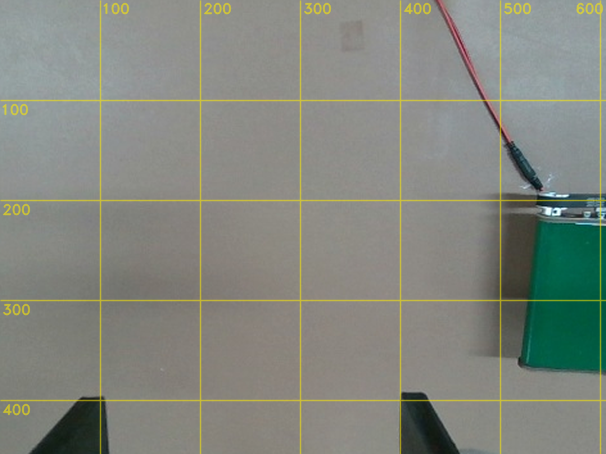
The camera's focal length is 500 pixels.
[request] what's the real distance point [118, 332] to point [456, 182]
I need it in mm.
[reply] Approximately 424 mm
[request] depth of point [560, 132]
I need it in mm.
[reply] Approximately 526 mm
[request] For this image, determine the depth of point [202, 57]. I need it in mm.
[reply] Approximately 521 mm
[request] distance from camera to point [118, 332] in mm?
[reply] Approximately 585 mm
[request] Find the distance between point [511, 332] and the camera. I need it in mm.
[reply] Approximately 572 mm
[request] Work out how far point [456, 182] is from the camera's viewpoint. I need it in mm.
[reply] Approximately 540 mm
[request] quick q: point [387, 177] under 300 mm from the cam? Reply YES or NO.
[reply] NO
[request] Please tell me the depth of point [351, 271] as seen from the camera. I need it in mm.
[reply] Approximately 563 mm
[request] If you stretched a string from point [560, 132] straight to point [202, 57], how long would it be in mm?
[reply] Approximately 386 mm
